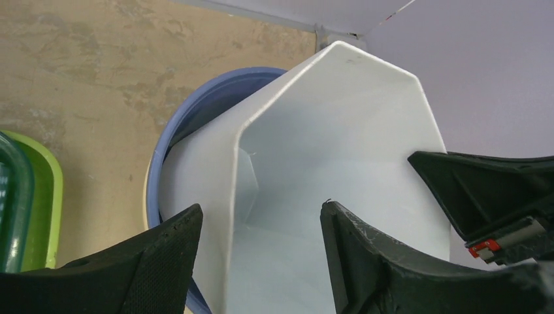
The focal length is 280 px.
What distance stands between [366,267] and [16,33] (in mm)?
556

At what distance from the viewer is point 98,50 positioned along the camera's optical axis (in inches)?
17.78

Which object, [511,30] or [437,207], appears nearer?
[437,207]

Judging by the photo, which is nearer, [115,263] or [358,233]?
[115,263]

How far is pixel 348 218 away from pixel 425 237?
16.8cm

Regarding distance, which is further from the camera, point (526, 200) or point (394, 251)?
point (526, 200)

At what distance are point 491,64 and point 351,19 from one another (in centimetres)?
35.5

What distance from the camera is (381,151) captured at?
0.877 feet

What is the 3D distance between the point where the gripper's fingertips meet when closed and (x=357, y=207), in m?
0.165

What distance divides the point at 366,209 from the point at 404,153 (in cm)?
6.6

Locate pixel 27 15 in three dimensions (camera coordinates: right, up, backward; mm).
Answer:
(-373, 212, -410)

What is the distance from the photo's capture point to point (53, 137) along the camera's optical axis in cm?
40.1

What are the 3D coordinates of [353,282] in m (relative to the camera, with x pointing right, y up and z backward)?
(0.024, -0.041, -0.093)

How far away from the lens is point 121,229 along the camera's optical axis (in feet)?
1.401

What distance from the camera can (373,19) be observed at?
775mm

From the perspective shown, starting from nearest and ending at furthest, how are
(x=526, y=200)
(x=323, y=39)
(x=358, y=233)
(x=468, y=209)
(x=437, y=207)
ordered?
(x=358, y=233) → (x=526, y=200) → (x=468, y=209) → (x=437, y=207) → (x=323, y=39)

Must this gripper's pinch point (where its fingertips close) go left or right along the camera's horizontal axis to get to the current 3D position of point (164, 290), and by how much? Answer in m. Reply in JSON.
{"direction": "left", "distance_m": 0.032}

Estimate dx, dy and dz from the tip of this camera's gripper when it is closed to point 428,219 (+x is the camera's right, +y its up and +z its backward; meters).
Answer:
(0.137, -0.027, -0.096)

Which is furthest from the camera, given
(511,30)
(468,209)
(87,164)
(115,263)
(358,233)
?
(511,30)

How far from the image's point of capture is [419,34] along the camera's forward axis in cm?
70.3

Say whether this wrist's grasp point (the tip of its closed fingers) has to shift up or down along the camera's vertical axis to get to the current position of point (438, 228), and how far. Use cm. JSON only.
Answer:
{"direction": "down", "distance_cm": 3.4}

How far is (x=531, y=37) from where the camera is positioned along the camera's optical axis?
0.525 meters

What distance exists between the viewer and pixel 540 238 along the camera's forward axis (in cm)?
17.9

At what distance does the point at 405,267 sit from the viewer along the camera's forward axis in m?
0.064

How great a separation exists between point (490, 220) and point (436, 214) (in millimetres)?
41

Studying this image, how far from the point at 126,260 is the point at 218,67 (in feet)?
1.775

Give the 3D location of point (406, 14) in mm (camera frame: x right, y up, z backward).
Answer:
(328, 378, -726)
